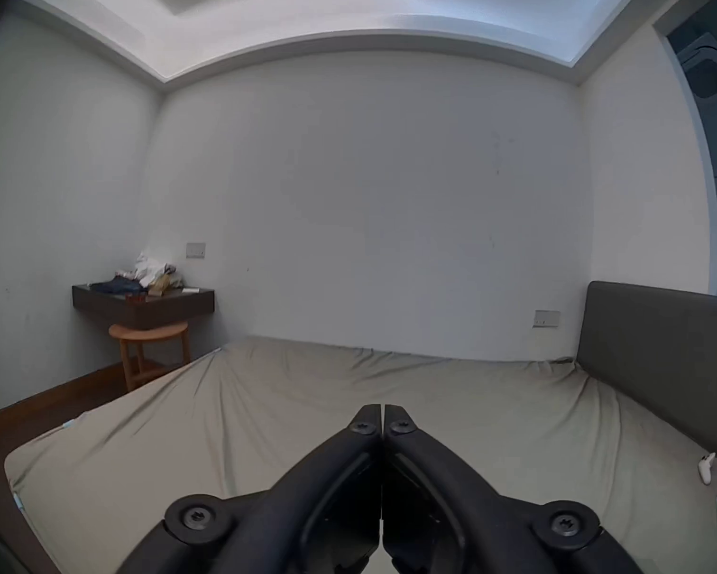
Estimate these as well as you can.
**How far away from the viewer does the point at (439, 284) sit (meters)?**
1.36 meters

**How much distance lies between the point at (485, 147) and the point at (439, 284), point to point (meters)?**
0.81 meters

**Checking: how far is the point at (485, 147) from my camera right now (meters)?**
1.25 meters

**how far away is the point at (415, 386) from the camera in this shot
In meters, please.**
1.03 meters

